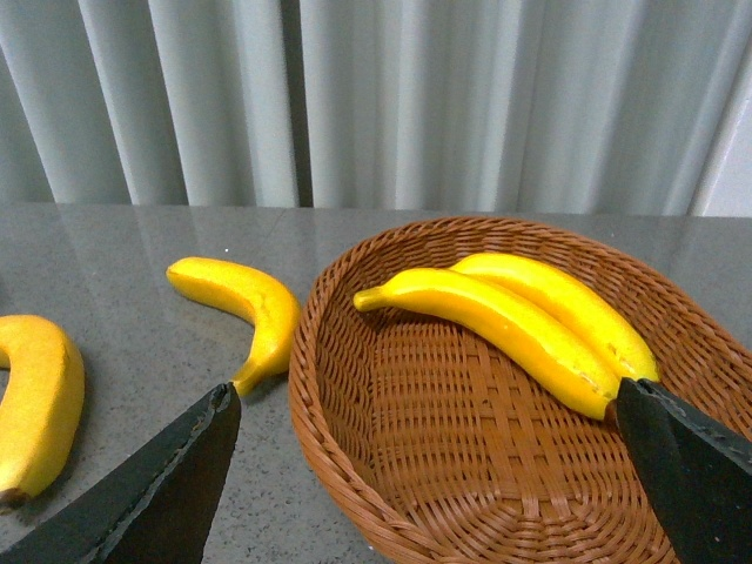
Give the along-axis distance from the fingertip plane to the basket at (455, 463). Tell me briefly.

Around 10.3 centimeters forward.

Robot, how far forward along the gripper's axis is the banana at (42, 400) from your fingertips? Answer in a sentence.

The banana at (42, 400) is 12.7 centimeters ahead.

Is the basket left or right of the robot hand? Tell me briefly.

Looks like right.

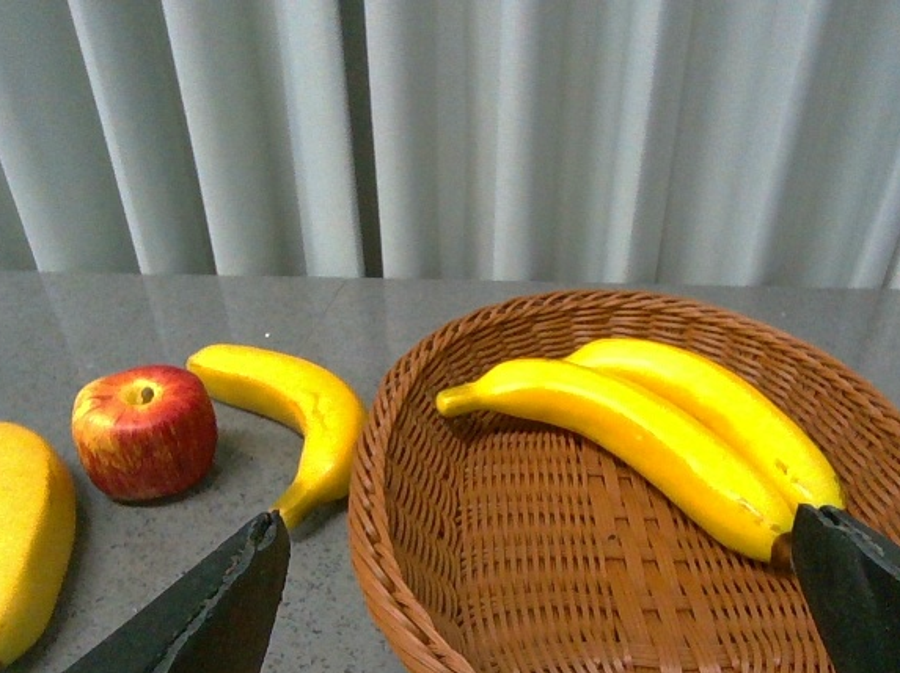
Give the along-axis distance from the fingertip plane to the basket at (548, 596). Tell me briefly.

Around 11.5 centimeters forward.

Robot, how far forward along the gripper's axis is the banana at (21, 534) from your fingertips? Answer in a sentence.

The banana at (21, 534) is 12.7 centimeters ahead.

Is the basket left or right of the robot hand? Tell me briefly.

Looks like right.

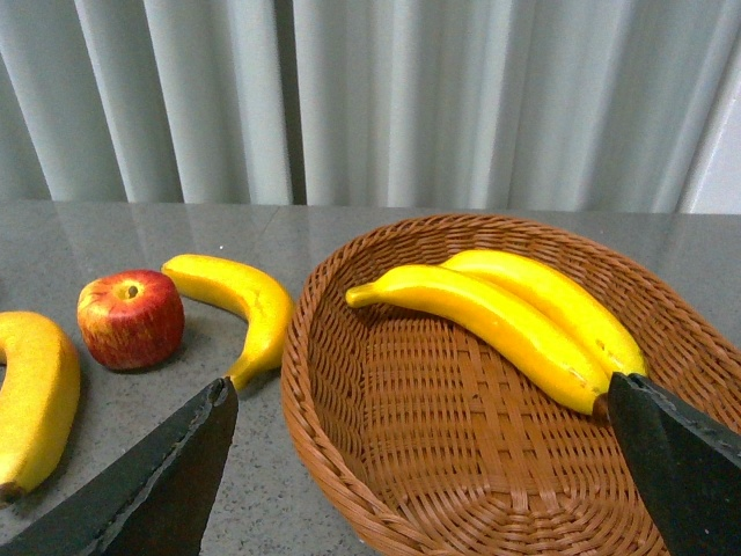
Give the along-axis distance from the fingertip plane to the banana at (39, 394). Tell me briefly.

Around 12.7 centimeters forward.

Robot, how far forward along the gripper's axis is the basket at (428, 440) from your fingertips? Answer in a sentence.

The basket is 11.5 centimeters ahead.

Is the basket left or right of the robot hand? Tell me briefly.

Looks like right.

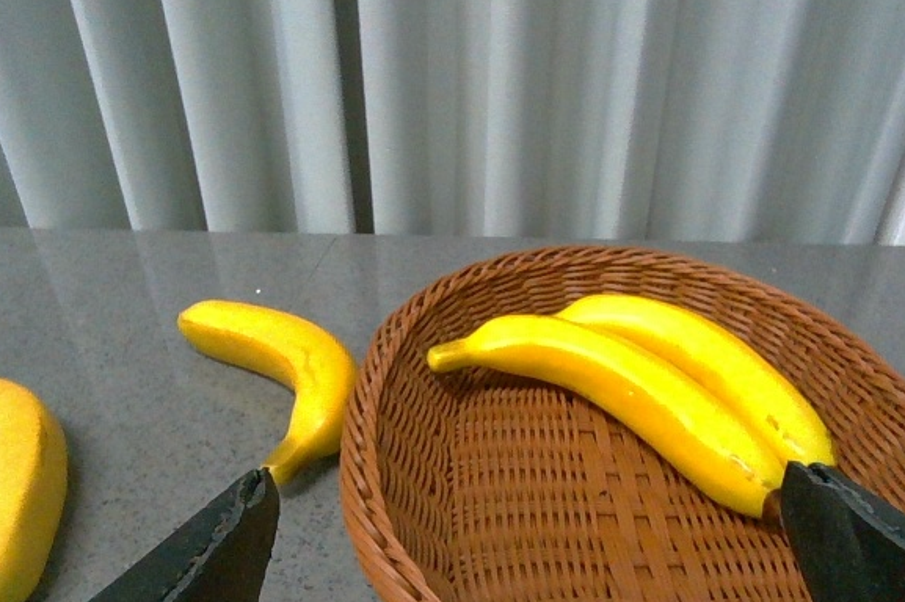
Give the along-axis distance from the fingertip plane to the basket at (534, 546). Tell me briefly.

Around 11.9 centimeters forward.

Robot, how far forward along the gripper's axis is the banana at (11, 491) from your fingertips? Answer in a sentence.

The banana at (11, 491) is 12.7 centimeters ahead.

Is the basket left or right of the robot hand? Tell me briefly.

Looks like right.

